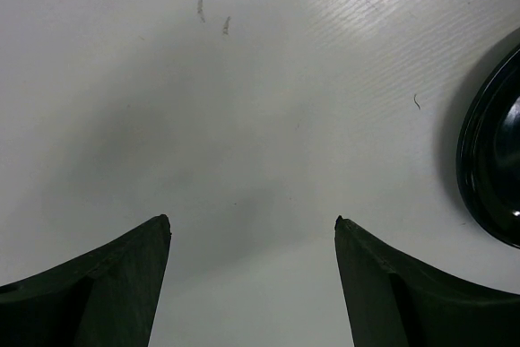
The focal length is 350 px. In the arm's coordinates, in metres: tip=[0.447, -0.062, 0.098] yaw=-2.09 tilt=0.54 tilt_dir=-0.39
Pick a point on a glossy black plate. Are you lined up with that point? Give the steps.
Glossy black plate: at (504, 145)
Going straight down, the gripper lands at: (267, 167)
Error right in the picture ≈ 0.144 m
Error up in the picture ≈ 0.017 m
Picture right, in the arm's axes = (cos(yaw), sin(yaw)) = (cos(-2.09), sin(-2.09)) = (-0.496, -0.868)
Picture up, in the arm's axes = (-sin(yaw), cos(yaw)) = (0.868, -0.496)
Move = error right * picture right + error up * picture up = 0.144 * (-0.496, -0.868) + 0.017 * (0.868, -0.496) = (-0.057, -0.133) m
Target = tip + move = (0.447, -0.062) + (-0.057, -0.133) = (0.390, -0.195) m
Length of the move = sqrt((-0.057)^2 + (-0.133)^2) = 0.145 m
Lined up (within 0.02 m)? 0.145 >= 0.02, so no
